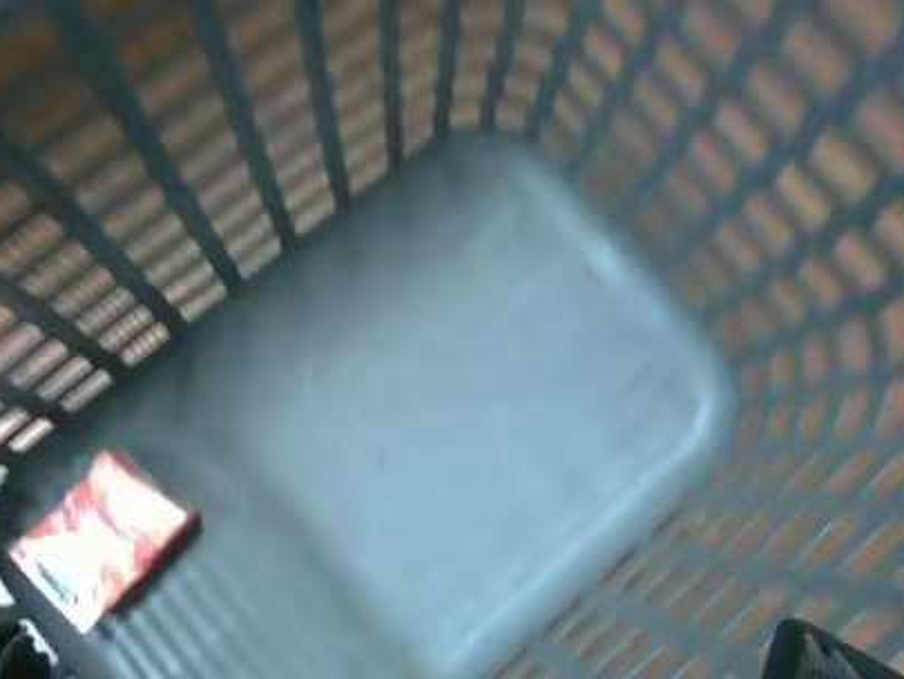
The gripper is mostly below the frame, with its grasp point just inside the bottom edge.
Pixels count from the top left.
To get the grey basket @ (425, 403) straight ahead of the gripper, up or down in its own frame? down
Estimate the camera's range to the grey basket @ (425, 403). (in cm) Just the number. 38.4
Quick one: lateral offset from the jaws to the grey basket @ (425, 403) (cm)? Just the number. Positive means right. 1.2
